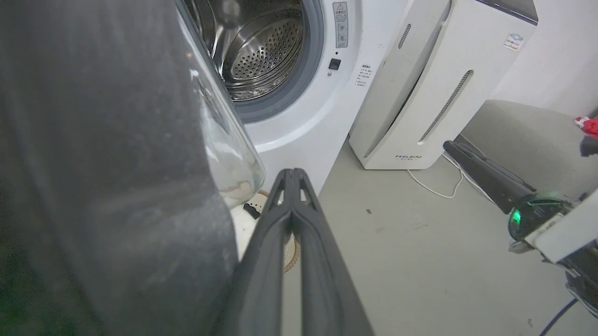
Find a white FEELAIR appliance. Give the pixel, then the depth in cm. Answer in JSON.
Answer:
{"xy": [421, 93], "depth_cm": 75.8}

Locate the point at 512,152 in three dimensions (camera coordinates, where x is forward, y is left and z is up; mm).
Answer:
(1073, -1069, 50)

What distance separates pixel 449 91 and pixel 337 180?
0.508m

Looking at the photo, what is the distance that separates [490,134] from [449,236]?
694mm

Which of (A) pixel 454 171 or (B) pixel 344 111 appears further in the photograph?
(A) pixel 454 171

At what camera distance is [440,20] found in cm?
66.3

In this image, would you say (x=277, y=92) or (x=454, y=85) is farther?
(x=454, y=85)

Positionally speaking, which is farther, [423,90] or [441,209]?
[441,209]

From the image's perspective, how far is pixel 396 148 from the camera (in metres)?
0.924

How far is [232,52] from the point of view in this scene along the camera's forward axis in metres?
0.750

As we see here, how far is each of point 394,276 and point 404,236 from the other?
17.3cm

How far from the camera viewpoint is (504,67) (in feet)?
2.420

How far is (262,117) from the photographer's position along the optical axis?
53.4 centimetres

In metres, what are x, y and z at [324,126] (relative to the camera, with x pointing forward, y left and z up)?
(0.564, -0.071, 0.090)

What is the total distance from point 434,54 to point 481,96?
11.71 inches

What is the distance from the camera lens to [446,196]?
40.50 inches

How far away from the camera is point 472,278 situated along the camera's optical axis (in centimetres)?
73.7

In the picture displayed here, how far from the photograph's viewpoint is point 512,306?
0.687 metres
